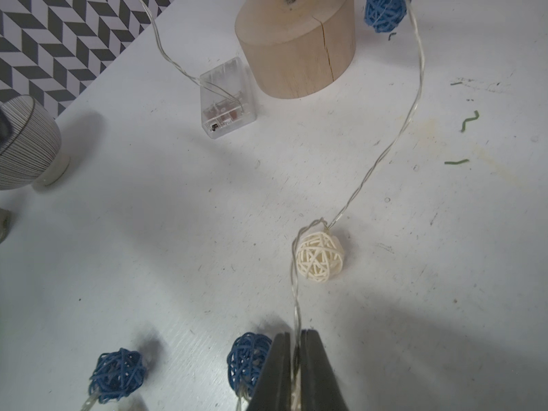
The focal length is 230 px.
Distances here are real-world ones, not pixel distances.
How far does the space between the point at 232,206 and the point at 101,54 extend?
430mm

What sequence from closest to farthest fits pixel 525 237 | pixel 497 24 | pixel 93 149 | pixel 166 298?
pixel 525 237
pixel 166 298
pixel 497 24
pixel 93 149

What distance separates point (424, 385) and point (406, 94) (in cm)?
19.4

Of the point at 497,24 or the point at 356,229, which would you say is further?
the point at 497,24

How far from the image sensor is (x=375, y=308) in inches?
5.45

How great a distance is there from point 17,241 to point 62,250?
3.28 inches

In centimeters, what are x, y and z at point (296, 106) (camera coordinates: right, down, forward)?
(2.1, -9.0, 22.7)

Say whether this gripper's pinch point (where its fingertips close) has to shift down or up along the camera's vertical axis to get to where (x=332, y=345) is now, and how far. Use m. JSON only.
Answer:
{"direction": "down", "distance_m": 0.025}

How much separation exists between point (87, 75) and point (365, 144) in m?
0.494

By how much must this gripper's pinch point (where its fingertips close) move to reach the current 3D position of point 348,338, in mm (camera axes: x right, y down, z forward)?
(45, 21, 41)

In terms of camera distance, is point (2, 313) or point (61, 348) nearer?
point (61, 348)

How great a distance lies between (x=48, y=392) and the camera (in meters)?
0.172

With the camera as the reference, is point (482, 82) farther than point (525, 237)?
Yes

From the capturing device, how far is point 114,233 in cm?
22.2

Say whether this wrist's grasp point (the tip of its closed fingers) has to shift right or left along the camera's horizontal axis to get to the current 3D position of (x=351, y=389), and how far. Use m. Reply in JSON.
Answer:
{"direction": "right", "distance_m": 0.044}

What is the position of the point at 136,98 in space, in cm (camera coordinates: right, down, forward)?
(-19.3, -14.0, 31.8)

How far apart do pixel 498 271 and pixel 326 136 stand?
14.0 centimetres

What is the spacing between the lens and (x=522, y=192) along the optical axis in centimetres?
14.5

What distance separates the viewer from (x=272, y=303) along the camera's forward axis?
0.155m

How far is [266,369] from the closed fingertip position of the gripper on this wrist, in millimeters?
26

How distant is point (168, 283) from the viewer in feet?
0.600

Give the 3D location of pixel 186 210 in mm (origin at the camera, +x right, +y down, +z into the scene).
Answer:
(-81, 4, 210)

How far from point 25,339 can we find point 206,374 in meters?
0.186

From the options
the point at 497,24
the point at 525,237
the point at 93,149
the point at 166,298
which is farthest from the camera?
the point at 93,149

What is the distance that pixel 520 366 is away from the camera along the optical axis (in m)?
0.113

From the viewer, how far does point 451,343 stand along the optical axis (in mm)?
123

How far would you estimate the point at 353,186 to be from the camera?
0.175m
